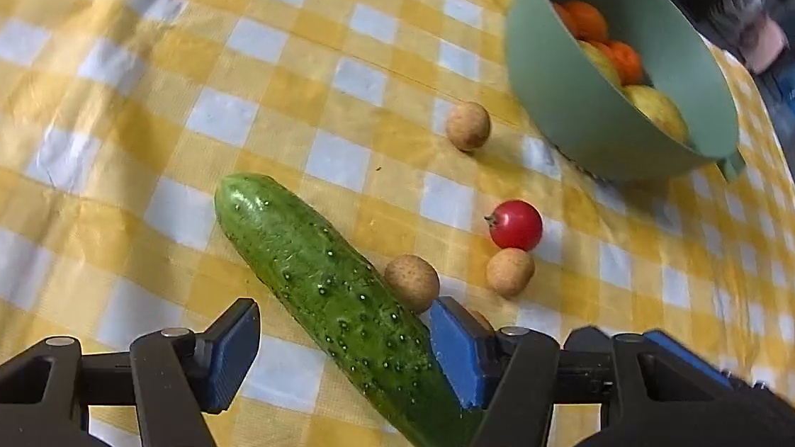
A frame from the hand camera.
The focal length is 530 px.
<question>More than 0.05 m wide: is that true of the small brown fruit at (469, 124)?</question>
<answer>No.</answer>
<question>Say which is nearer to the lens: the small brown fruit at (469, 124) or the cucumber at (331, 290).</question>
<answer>The cucumber.</answer>
